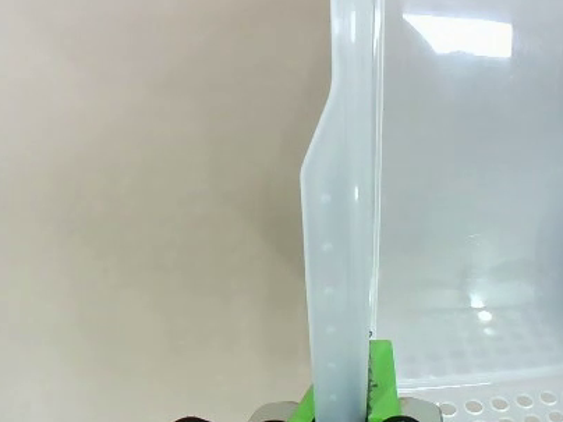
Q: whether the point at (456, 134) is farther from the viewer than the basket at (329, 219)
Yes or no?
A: yes
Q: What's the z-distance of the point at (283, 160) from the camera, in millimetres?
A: 201 mm
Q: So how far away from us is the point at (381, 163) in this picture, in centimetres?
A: 19.1 cm
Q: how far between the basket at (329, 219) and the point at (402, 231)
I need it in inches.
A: 4.5 in
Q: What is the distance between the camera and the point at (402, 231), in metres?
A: 0.204 m
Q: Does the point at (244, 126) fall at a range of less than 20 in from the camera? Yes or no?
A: yes
